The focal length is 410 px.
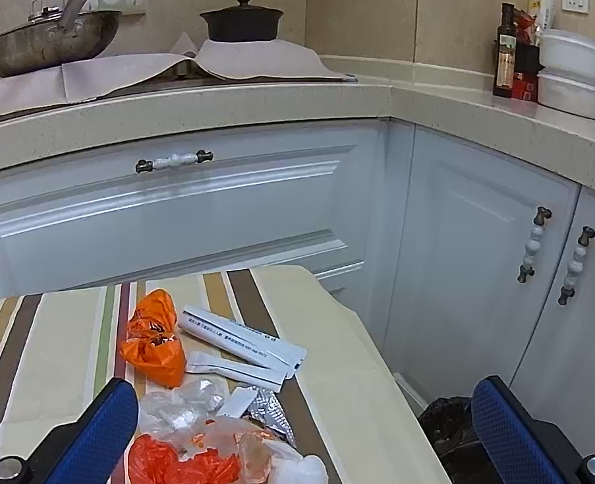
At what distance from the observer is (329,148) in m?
0.726

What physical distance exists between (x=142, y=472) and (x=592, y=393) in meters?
0.595

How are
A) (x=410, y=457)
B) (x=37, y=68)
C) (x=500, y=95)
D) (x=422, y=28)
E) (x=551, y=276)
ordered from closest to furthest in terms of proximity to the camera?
(x=410, y=457) < (x=551, y=276) < (x=37, y=68) < (x=422, y=28) < (x=500, y=95)

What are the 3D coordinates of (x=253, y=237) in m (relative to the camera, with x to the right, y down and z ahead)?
(-0.079, -0.009, 0.729)

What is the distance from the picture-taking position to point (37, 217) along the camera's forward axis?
52.6 cm

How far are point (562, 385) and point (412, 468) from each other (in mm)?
409

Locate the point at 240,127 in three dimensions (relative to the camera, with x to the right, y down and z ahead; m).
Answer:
(-0.091, -0.182, 0.625)

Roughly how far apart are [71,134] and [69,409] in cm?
36.8

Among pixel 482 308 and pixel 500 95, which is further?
pixel 500 95

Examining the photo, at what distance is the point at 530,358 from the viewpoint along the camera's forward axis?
1.857ft

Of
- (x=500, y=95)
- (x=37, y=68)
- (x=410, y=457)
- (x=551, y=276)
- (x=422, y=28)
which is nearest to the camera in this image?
(x=410, y=457)

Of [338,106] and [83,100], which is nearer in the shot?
[83,100]

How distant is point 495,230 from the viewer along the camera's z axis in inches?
23.42

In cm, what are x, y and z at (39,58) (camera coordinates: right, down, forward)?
(-46.9, -34.3, 57.9)

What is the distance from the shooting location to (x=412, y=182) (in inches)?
29.79

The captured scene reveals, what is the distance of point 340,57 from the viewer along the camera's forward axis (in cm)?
102.8

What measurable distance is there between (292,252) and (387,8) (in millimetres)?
618

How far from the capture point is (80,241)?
571mm

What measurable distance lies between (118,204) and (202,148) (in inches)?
6.19

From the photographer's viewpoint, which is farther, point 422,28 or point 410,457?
point 422,28

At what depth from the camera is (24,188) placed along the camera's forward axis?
495 millimetres

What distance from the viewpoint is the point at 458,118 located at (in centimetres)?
58.9

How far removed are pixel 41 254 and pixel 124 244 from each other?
0.465 feet
